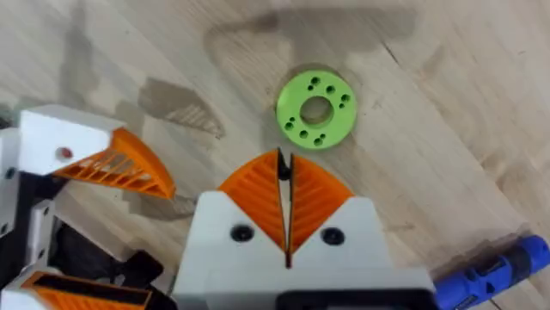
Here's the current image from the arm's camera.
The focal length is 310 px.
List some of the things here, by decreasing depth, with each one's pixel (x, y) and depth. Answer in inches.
1. blue screwdriver: [476, 284]; 16.1 in
2. green round disc: [339, 120]; 13.8 in

